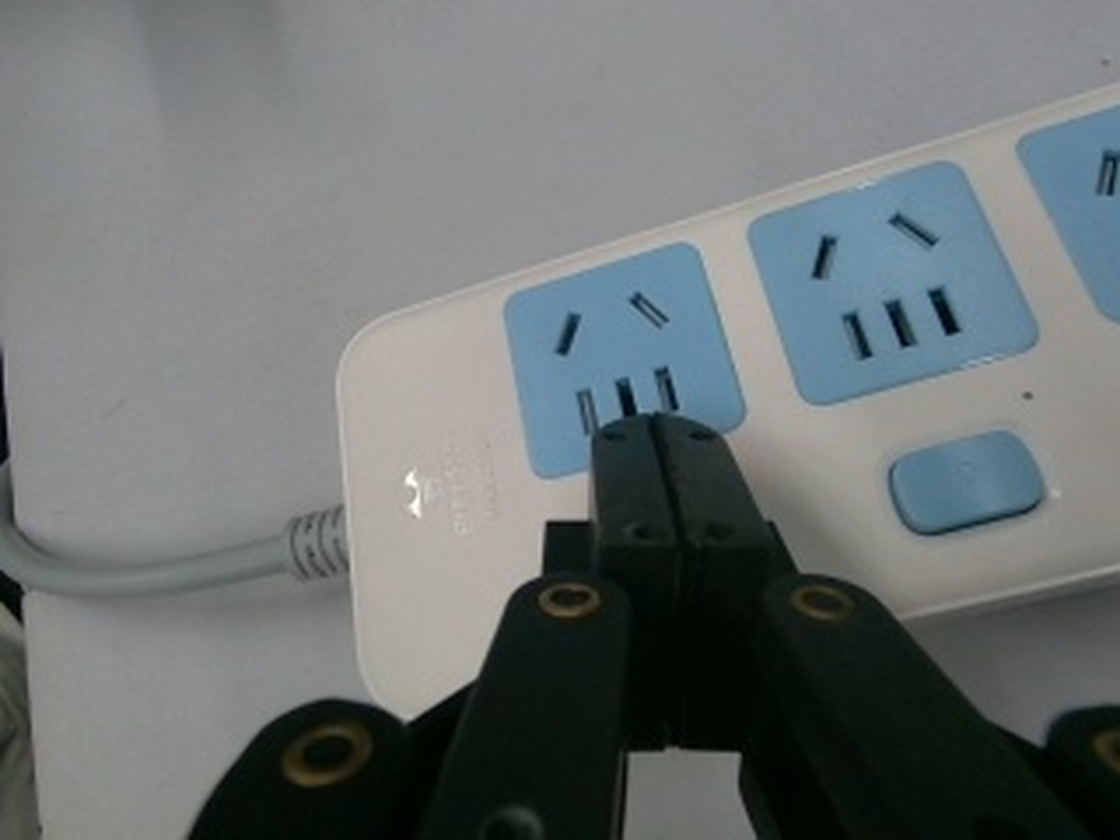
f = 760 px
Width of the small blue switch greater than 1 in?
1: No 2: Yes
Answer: 1
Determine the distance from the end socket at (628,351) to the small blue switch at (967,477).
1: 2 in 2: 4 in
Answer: 1
